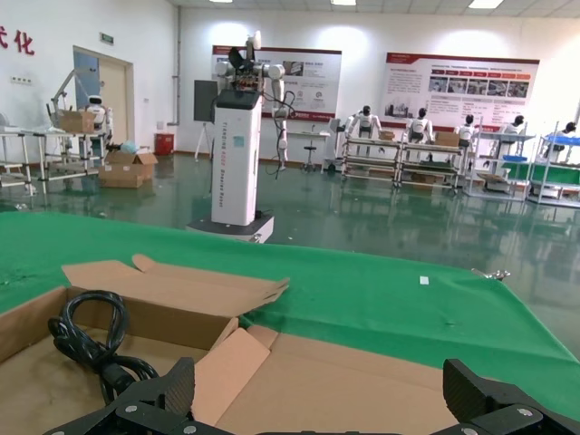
<question>Range to pixel (367, 399)?</question>
<answer>374 mm.</answer>
<question>How far is pixel (369, 300) located from pixel (359, 169)?</question>
<answer>5831 mm.</answer>
<question>Between pixel (372, 202) and pixel (343, 343), how far is it?</question>
<answer>4469 mm.</answer>
<question>i need the depth for pixel (372, 202)</question>
<answer>4812 mm.</answer>
